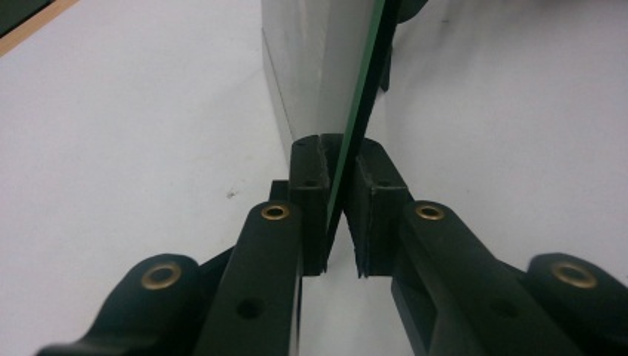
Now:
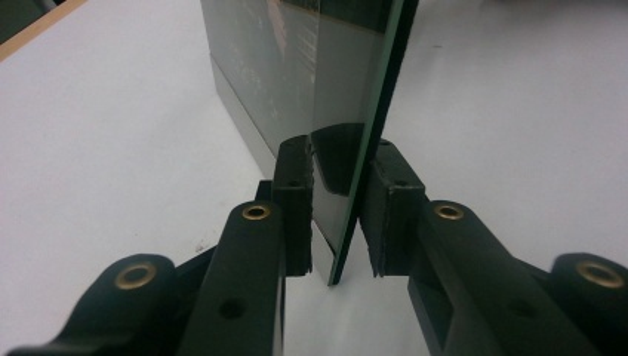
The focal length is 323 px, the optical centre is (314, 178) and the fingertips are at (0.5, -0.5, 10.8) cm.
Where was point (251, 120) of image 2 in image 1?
[281, 100]
